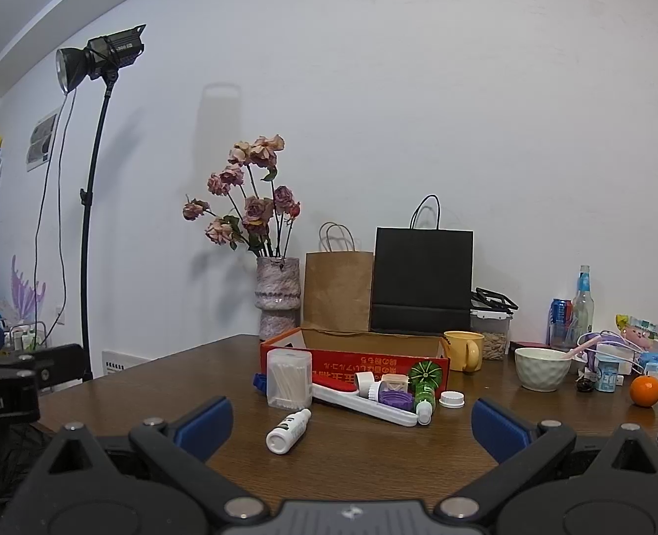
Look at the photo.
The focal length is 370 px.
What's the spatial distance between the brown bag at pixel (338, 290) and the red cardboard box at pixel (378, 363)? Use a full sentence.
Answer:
The segment joining the brown bag at pixel (338, 290) and the red cardboard box at pixel (378, 363) has a length of 17.5 inches.
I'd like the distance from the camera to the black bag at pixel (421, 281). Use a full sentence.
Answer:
From where the picture was taken, the black bag at pixel (421, 281) is about 35.7 inches away.
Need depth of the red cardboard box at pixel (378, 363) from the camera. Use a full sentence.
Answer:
The red cardboard box at pixel (378, 363) is at a depth of 23.0 inches.
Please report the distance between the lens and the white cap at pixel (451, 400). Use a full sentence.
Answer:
The picture puts the white cap at pixel (451, 400) at a depth of 20.6 inches.
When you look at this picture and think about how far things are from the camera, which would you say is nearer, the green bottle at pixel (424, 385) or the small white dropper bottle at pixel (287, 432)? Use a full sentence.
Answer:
When the green bottle at pixel (424, 385) and the small white dropper bottle at pixel (287, 432) are compared by distance to the camera, the closer is the small white dropper bottle.
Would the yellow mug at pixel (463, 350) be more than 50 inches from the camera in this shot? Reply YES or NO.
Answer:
NO
